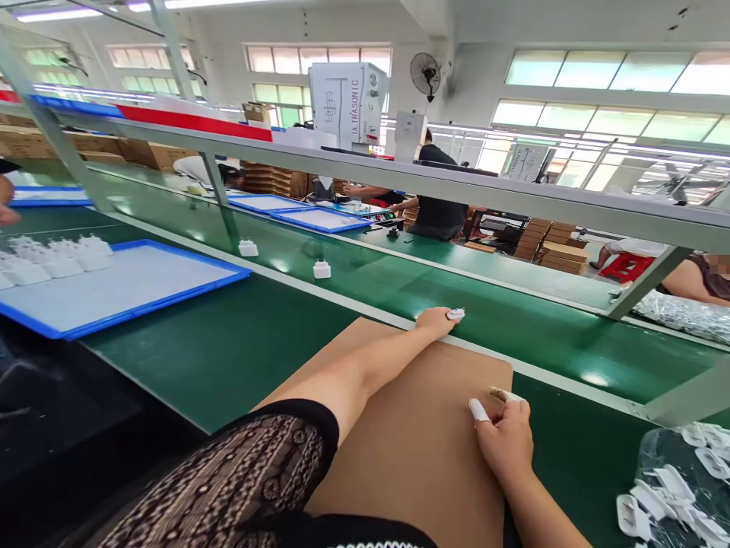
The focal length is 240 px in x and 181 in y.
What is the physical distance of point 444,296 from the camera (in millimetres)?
731

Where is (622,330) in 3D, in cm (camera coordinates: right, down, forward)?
(83.8, 25.0, 58.6)

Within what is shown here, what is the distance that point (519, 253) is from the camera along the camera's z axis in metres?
2.806

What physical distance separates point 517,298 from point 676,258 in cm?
45.5

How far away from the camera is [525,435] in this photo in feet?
0.907

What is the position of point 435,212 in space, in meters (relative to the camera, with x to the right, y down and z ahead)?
(0.386, -0.452, 1.276)

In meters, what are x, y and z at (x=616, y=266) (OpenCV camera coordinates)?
(3.301, -0.146, 2.419)

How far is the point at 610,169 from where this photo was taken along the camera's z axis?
313.6 cm

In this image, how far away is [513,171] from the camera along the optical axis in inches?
95.68

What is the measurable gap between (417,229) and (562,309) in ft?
3.074

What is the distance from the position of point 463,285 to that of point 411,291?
20.2 cm

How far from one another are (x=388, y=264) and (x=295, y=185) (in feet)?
15.548

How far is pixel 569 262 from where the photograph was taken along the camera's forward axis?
7.529 feet

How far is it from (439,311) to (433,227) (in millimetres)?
921

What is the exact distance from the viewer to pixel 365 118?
4.315 ft

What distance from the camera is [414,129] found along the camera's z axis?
54.8cm

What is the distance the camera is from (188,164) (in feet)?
8.413
